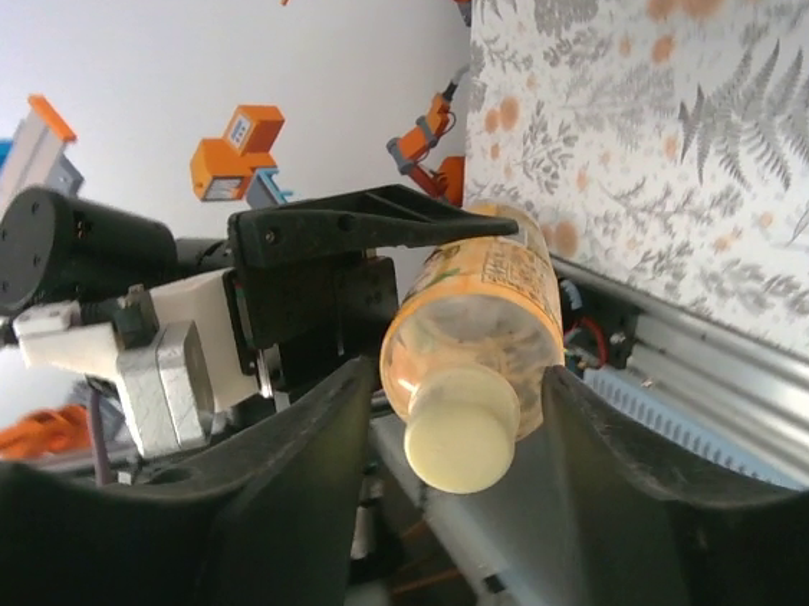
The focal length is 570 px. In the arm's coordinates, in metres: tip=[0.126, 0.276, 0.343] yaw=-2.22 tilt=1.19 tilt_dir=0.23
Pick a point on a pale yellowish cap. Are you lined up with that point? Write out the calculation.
Pale yellowish cap: at (461, 444)
Where the gripper would land if it went straight down: (456, 373)
Offset right in the image ≈ 0.005 m
Offset up in the image ≈ -0.017 m
Image right, in the arm's axes = (cos(yaw), sin(yaw)) = (cos(-2.22), sin(-2.22)) = (-0.605, -0.797)
Image up, in the arm's axes = (-sin(yaw), cos(yaw)) = (0.797, -0.605)
Move = offset right × image right + offset up × image up = 0.005 × (-0.605, -0.797) + (-0.017) × (0.797, -0.605) = (-0.017, 0.006) m
Target = tip + move = (0.126, 0.276) + (-0.017, 0.006) = (0.109, 0.282) m
Distance to move = √((-0.017)² + 0.006²) = 0.018 m
Lined up (within 0.02 m)? 0.018 < 0.02, so yes
